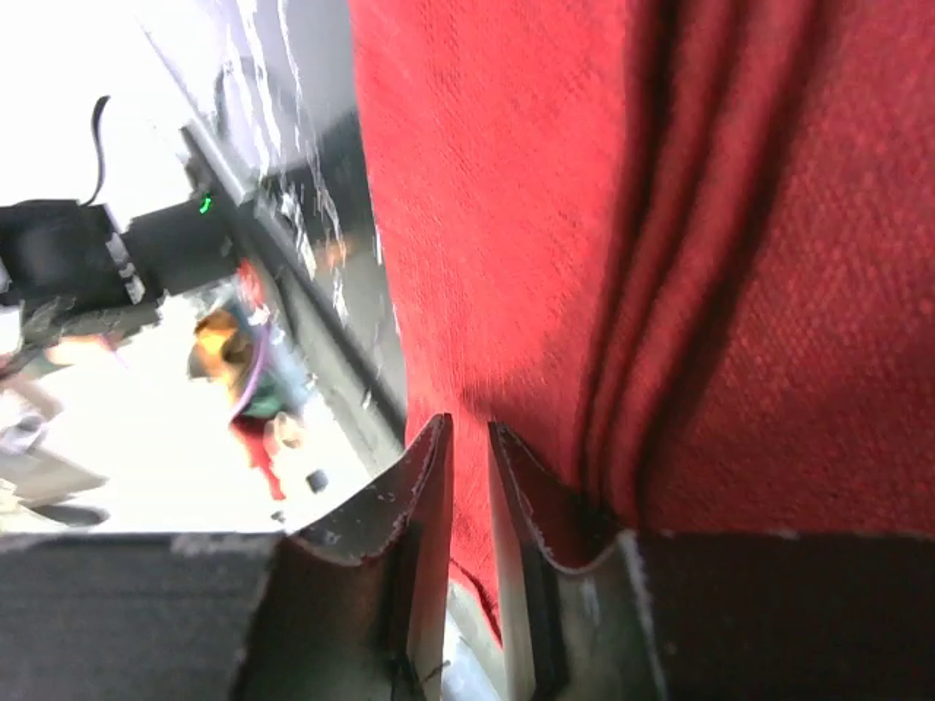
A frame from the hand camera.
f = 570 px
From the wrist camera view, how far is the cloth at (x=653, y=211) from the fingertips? 8.6cm
